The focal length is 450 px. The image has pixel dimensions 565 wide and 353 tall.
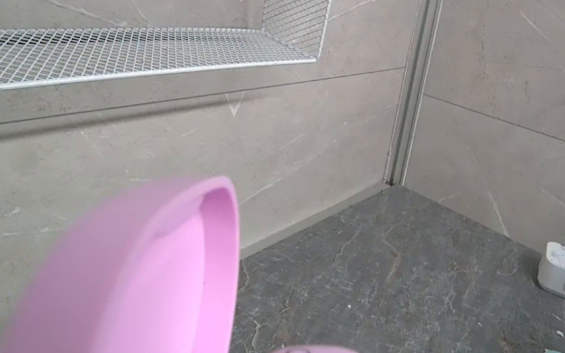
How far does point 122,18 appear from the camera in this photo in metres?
0.46

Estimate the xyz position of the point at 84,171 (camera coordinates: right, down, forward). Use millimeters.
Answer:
(-199, -6, 488)

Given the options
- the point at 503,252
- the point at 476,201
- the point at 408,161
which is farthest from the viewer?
the point at 408,161

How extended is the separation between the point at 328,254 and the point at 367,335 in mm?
159

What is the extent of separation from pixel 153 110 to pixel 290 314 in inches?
11.06

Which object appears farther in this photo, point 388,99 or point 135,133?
point 388,99

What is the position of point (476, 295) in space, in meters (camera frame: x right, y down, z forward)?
(0.285, 0.162, 0.625)

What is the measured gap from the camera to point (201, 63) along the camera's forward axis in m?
0.40

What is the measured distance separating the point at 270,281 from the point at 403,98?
490 mm

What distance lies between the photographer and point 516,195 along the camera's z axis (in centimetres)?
81.1

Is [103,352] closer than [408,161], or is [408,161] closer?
[103,352]

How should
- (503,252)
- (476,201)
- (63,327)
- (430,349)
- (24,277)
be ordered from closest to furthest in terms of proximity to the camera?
1. (63,327)
2. (24,277)
3. (430,349)
4. (503,252)
5. (476,201)

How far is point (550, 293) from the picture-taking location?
0.64 meters

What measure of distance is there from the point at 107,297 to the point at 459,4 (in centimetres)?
90.1

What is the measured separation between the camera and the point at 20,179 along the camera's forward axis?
448 mm

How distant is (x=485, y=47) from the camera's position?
0.79 meters

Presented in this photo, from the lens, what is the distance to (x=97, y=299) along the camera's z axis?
56mm

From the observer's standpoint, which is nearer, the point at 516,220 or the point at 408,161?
the point at 516,220

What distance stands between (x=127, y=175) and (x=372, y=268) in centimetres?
35.9

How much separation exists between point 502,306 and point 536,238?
26.6cm

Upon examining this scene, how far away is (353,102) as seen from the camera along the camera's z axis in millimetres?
790

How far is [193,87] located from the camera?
0.55 metres

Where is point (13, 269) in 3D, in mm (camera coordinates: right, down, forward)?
(-256, 83, 472)
